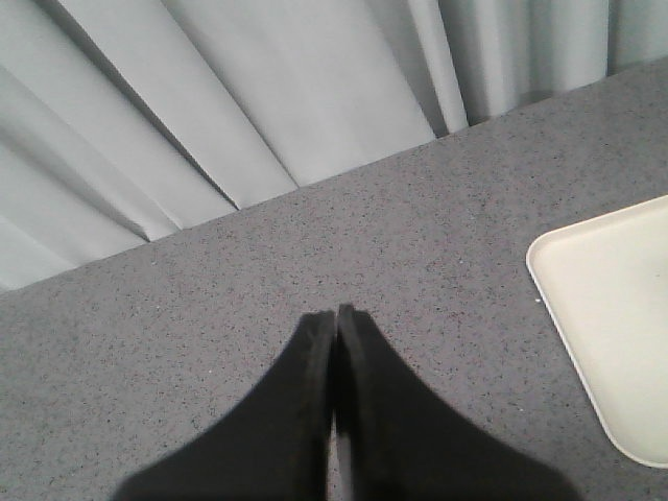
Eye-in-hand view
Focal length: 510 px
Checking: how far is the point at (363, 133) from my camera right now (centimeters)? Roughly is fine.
about 63 centimeters

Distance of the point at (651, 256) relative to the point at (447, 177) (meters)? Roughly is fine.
about 0.22 meters

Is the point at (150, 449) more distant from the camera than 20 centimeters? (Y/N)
Y

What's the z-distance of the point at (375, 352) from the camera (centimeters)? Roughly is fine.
about 9 centimeters

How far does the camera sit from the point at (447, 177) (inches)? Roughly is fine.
about 24 inches

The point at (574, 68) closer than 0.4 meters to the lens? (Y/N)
N

